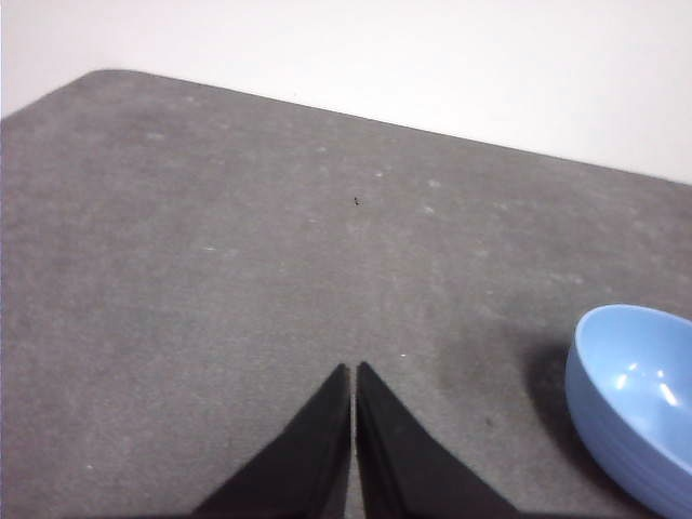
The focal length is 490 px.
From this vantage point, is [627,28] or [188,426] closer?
[188,426]

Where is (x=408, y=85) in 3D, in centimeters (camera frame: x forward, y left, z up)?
(67.8, -7.4, 24.0)

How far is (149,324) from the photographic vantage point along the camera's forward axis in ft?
0.930

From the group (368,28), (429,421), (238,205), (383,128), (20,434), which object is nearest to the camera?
(20,434)

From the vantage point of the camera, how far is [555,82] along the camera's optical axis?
26.84 inches

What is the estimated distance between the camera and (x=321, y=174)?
0.512 meters

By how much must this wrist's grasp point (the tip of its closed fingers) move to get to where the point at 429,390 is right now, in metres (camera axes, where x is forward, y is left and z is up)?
(0.166, -0.044, -0.047)

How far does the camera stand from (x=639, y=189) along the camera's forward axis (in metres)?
0.705

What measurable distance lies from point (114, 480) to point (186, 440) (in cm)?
3.3

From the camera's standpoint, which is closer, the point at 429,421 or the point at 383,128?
the point at 429,421

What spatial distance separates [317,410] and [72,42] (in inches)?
28.11

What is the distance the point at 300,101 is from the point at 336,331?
1.514 ft

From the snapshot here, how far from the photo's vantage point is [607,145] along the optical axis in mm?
738

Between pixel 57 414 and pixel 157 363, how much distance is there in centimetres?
5.0

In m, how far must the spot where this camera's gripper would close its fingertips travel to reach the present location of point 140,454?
0.146

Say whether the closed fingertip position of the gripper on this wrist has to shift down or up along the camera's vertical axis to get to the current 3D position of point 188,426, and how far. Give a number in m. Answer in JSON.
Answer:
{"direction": "down", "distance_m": 0.050}

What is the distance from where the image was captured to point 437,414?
0.903ft

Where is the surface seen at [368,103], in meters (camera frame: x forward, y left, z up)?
(0.690, -0.020, 0.220)

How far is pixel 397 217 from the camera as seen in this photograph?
18.36 inches

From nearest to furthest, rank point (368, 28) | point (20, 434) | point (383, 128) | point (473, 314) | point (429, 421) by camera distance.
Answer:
point (20, 434) → point (429, 421) → point (473, 314) → point (368, 28) → point (383, 128)

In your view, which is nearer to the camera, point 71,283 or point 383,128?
point 71,283

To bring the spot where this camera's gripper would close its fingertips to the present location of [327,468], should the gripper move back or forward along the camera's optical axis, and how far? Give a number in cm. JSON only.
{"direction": "back", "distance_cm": 4.0}

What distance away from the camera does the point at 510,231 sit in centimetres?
49.6

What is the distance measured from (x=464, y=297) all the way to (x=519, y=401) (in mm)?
99

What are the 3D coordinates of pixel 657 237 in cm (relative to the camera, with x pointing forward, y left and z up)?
(57.1, -35.1, 2.6)

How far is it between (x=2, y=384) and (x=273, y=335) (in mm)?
134

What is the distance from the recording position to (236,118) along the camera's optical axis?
590mm
